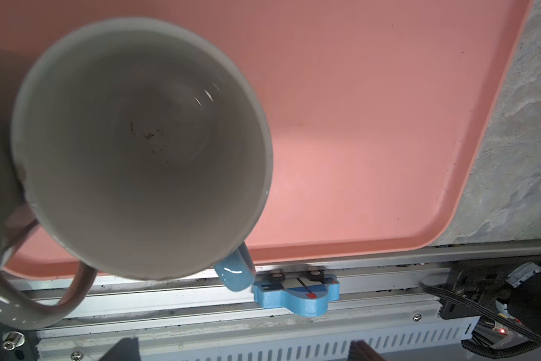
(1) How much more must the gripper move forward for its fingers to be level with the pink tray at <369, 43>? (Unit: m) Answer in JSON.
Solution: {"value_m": 0.14}
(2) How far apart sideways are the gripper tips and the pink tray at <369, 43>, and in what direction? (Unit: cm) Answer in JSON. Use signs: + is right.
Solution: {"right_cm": 9}
